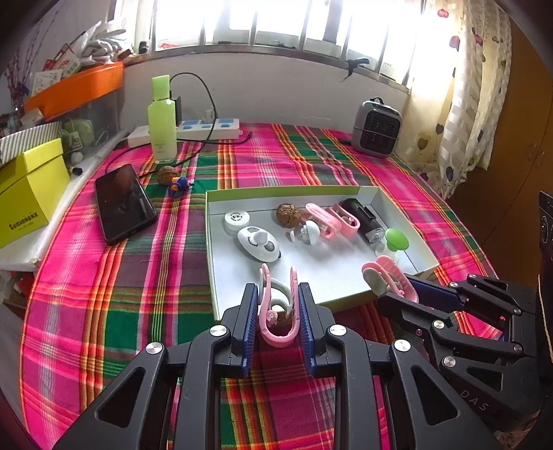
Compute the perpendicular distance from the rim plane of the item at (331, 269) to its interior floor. 1.3 inches
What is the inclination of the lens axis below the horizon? 44 degrees
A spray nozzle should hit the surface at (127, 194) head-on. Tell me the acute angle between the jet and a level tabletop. 87 degrees
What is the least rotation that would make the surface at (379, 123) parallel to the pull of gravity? 3 degrees
